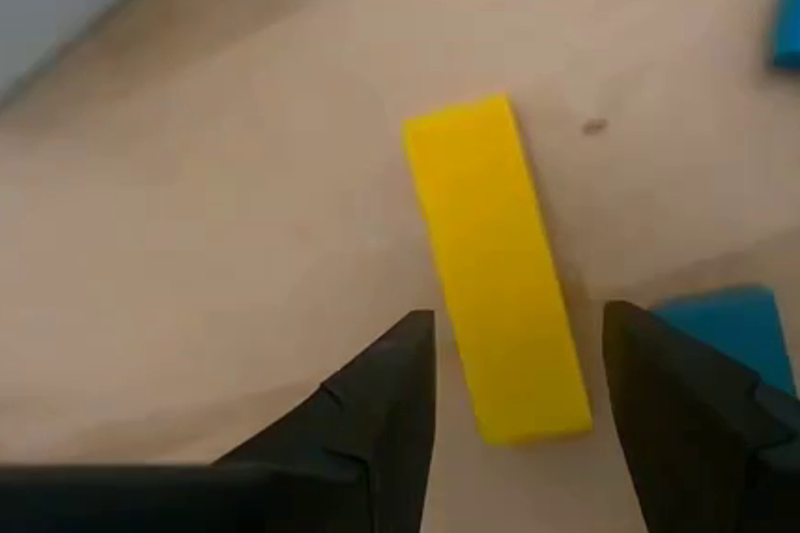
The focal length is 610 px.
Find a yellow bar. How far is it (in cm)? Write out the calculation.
Position in the image: (475, 191)
Opposite edges: (453, 106), (540, 436)
Apparent span = √((540 - 453)² + (436 - 106)²) = 341 px
True span ≈ 7.5 cm
Distance from the camera = focal length × true span / apparent span = 610 × 7.5 / 341 = 13.4 cm
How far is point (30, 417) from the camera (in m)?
0.18
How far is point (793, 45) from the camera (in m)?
0.12
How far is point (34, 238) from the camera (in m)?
0.17
